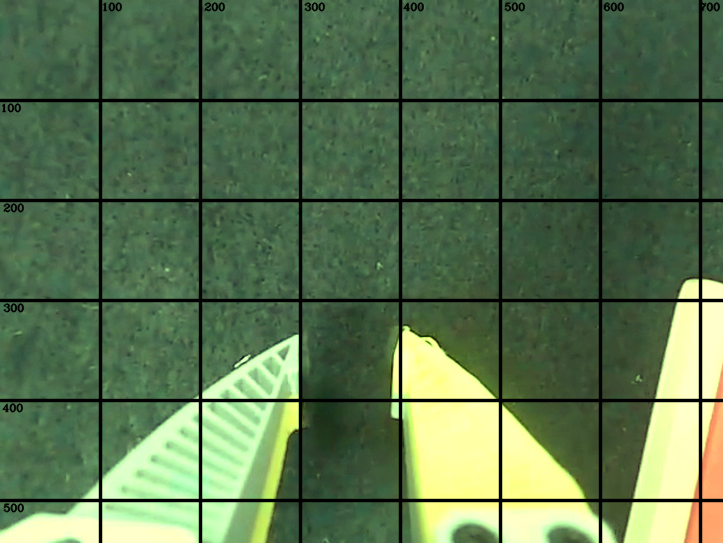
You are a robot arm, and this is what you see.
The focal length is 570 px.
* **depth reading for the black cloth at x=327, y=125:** 14.1cm
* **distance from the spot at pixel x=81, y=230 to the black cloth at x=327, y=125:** 6.4cm
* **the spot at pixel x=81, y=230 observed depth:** 13.2cm
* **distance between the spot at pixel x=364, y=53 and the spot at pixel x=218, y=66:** 3.6cm
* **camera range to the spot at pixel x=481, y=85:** 14.8cm
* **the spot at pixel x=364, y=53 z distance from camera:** 14.3cm
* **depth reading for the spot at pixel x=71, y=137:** 13.2cm
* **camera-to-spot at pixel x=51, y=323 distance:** 13.1cm
